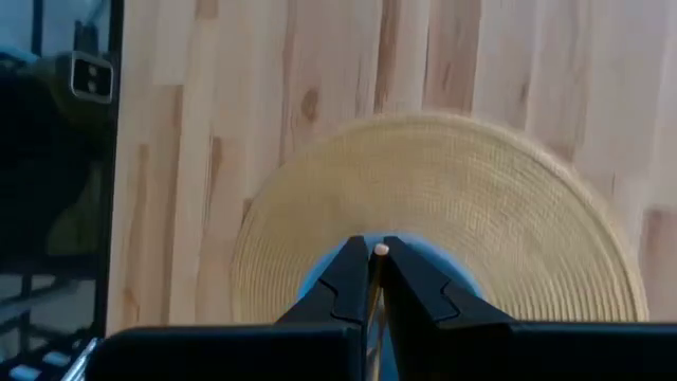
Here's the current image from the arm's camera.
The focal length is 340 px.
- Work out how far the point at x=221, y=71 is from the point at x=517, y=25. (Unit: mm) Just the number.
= 294
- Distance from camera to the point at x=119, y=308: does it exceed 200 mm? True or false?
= true
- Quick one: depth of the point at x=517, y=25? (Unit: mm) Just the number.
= 289
